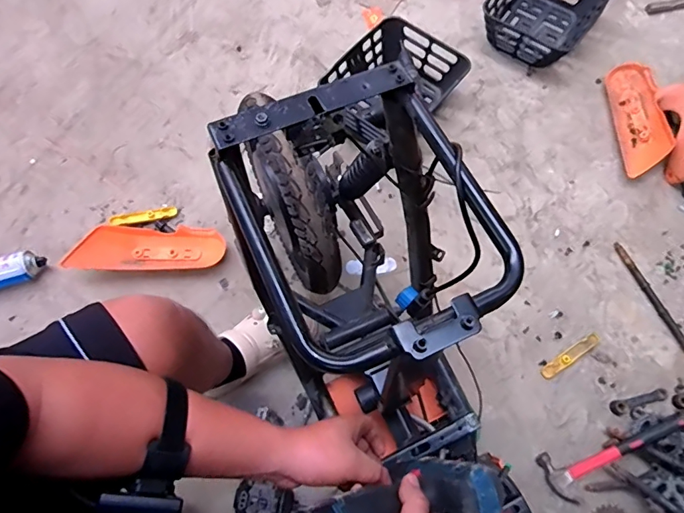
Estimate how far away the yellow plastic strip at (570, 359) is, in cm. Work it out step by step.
Endpoints: (542, 376), (598, 336)
Physical size ~ 15.4 cm
Apparent size = sqrt((598 - 542)**2 + (376 - 336)**2) = 69 px
Focal length ~ 460 px
Distance = focal length * physical size / apparent size = 460 * 15.4 / 69 = 102.7 cm
